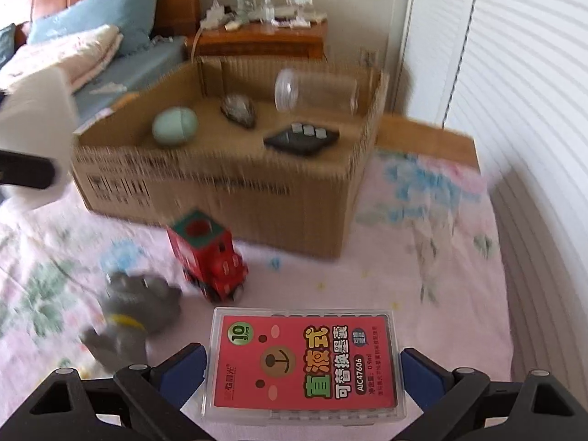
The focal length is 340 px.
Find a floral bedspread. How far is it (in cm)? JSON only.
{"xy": [429, 278], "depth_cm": 24.3}
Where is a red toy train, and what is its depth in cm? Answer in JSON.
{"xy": [207, 255], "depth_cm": 20.4}
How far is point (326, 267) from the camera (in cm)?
25.2
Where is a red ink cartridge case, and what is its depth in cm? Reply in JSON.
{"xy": [304, 365], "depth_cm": 13.6}
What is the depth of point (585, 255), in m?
0.268
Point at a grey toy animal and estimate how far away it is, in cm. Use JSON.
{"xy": [132, 314], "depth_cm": 18.7}
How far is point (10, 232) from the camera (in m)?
0.277
